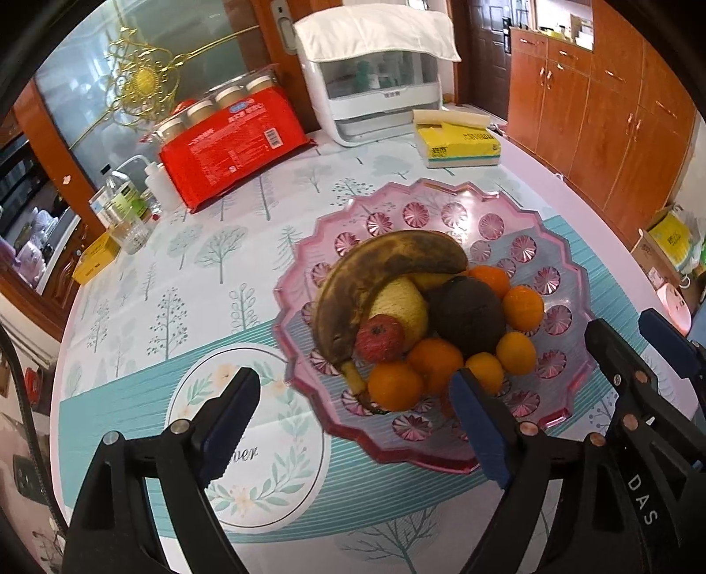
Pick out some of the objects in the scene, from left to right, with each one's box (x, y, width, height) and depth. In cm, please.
- red plastic package: [160, 86, 150, 126]; 41.4 cm
- pink glass fruit bowl: [274, 179, 321, 294]; 25.6 cm
- white plastic storage box: [297, 45, 145, 102]; 38.9 cm
- orange fruit: [368, 361, 56, 51]; 16.7 cm
- orange fruit: [407, 338, 57, 58]; 18.6 cm
- yellow tissue pack: [415, 122, 86, 46]; 36.1 cm
- dark avocado: [428, 276, 78, 83]; 18.4 cm
- orange fruit: [464, 265, 47, 34]; 22.0 cm
- orange fruit: [466, 352, 38, 44]; 17.4 cm
- orange fruit: [496, 332, 41, 43]; 17.4 cm
- orange fruit: [502, 286, 42, 46]; 19.0 cm

